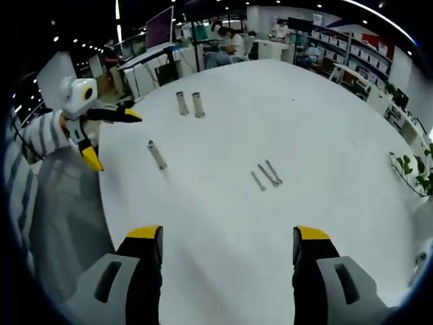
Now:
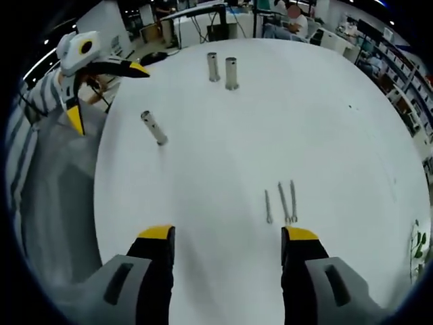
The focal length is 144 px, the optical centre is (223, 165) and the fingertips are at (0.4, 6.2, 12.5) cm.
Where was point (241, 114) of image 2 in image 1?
[214, 132]
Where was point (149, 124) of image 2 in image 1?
[153, 150]
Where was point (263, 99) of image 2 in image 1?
[226, 117]
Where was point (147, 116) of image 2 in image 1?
[152, 144]
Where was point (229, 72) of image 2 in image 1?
[196, 104]
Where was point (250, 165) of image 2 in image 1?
[235, 160]
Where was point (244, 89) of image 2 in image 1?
[210, 114]
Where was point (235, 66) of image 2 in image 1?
[200, 99]
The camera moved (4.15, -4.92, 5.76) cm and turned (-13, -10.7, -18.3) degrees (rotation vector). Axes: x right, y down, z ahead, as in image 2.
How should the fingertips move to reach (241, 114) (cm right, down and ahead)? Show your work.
Match in image 1: (214, 132)
Lens distortion: small
Corrected for the turn = (214, 132) rotated by (13, 10.7, 18.3) degrees = (259, 98)
Disparity in x = 259 − 241 = 18 px
Pixels from centre = 259 − 223 = 36 px
Depth = (focal length × move right − pixels from centre × move ahead) ÷ disparity = (144 × 4.15 − 36 × 5.76) ÷ 18 = (597.6 − 207.36) ÷ 18 = 390.24 ÷ 18 = 21.7 cm
Right of the camera ≈ 2.9 cm
Down from the camera ≈ -8.1 cm
From the fingertips = (right, down, depth) − fingertips = (2.9, -8.1, 21.7) − (0.4, 6.2, 12.5) = (2.5, -14.3, 9.2) cm
Between the fingers? no
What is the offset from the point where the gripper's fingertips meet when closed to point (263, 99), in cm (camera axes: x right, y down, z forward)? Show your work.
Match in image 1: (226, 117)
Lens distortion: too large to triangulate
Depth ≈ 23.3 cm
Right of the camera ≈ 7.2 cm
Down from the camera ≈ -12.0 cm
From the fingertips = (right, down, depth) − fingertips = (7.2, -12.0, 23.3) − (0.4, 6.2, 12.5) = (6.8, -18.2, 10.8) cm
Between the fingers? no
